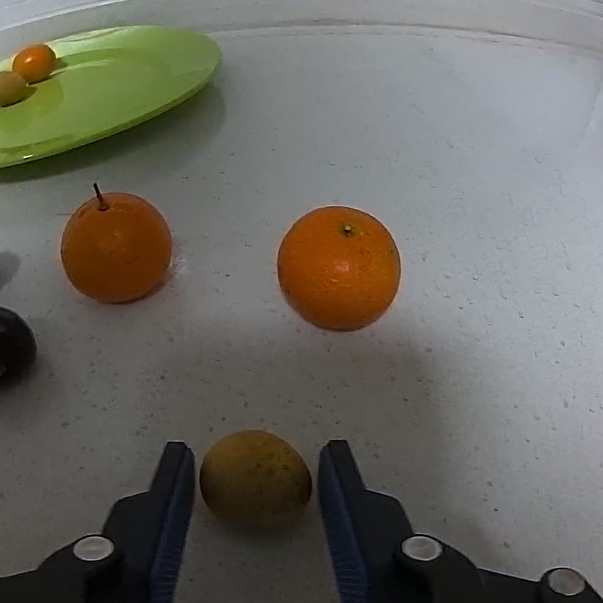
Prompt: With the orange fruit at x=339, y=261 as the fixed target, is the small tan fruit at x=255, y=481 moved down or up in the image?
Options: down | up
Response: up

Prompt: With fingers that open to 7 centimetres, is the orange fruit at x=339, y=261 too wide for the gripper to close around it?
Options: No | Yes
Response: No

